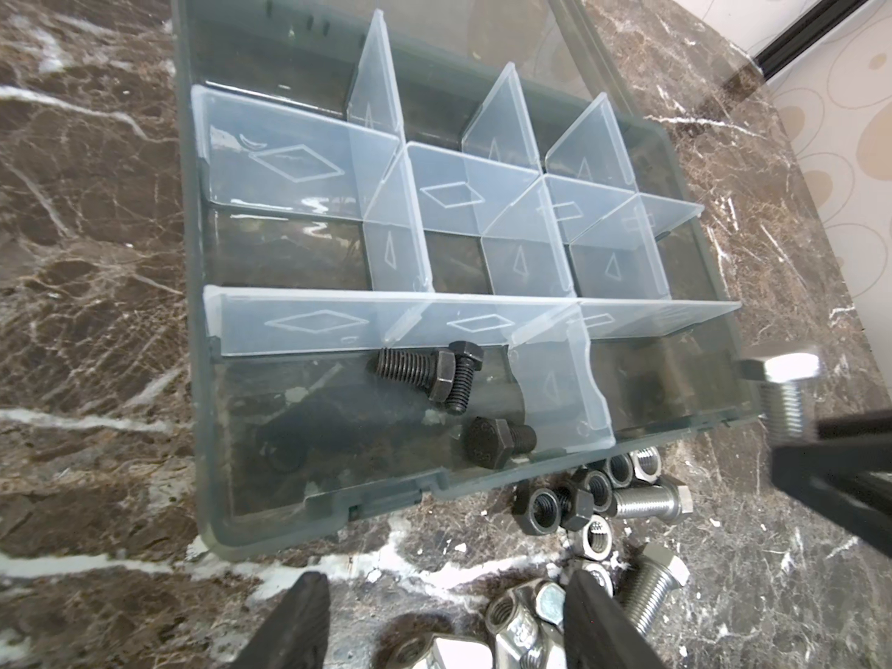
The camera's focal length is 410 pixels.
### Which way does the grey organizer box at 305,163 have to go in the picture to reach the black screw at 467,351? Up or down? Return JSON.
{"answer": "down"}

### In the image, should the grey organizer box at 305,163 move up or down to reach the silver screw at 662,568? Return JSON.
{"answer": "down"}

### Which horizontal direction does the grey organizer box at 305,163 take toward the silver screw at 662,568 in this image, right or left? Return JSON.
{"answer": "right"}

